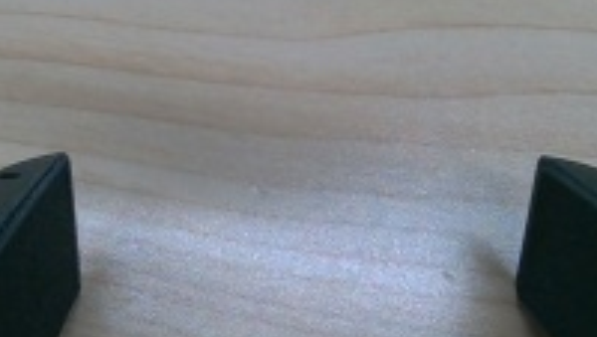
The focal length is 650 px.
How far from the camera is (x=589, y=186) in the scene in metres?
0.082

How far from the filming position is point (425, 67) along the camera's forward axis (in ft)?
0.412

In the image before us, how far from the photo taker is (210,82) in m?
0.121

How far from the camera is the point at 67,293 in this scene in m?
0.095

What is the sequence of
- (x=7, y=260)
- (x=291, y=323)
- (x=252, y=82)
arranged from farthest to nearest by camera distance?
(x=252, y=82)
(x=291, y=323)
(x=7, y=260)

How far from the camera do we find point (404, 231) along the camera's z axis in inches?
4.27

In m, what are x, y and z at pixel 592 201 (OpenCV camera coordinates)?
(0.034, 0.004, 0.079)

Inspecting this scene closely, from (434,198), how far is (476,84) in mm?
26

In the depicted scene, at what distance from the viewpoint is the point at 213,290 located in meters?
0.101

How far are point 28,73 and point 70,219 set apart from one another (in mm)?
45

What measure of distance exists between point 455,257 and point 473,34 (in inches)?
1.89

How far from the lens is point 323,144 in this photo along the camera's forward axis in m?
0.116

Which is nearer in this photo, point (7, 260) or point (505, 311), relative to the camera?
point (7, 260)

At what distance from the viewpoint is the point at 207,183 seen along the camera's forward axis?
4.34 inches

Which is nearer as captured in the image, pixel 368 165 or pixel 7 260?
pixel 7 260

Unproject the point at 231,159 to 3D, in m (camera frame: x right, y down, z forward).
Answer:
(-0.012, -0.002, 0.113)

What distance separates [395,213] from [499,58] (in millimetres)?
40

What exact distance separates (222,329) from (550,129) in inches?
2.70

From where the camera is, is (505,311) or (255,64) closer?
(505,311)

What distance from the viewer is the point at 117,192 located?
0.355ft

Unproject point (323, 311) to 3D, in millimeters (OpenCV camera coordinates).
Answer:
(4, 22, 101)

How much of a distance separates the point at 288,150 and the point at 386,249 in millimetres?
24

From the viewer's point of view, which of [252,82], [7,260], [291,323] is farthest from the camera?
[252,82]
